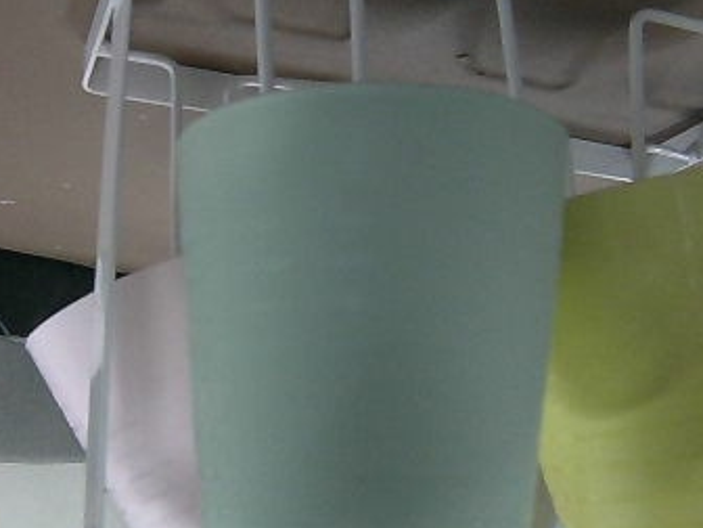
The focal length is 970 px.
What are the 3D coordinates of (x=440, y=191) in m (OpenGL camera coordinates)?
(0.014, 0.011, -0.155)

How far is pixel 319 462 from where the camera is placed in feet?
0.493

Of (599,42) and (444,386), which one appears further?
(599,42)

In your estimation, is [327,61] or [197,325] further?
[327,61]

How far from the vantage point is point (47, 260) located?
1.839 feet

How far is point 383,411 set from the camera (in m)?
0.150

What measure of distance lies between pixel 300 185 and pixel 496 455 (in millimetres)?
53

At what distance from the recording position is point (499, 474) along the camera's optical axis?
156 millimetres

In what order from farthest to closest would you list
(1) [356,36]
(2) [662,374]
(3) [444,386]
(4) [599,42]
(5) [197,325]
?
(4) [599,42] → (1) [356,36] → (2) [662,374] → (5) [197,325] → (3) [444,386]

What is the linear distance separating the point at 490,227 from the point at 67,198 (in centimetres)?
33.7

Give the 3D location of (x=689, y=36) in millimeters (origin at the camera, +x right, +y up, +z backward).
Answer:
(105, 71, -310)

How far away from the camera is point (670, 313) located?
195 mm

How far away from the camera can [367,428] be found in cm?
15.0

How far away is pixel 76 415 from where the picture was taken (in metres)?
0.263

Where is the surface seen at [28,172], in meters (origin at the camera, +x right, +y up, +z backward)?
(-0.142, 0.040, -0.423)

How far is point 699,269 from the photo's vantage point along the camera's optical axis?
0.195 metres

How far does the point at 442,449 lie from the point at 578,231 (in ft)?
0.227

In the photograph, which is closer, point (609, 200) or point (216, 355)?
point (216, 355)

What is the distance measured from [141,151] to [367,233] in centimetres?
26.5

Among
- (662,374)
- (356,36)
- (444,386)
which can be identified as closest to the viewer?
(444,386)

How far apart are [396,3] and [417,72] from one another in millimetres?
46

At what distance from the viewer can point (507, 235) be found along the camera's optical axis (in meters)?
0.159
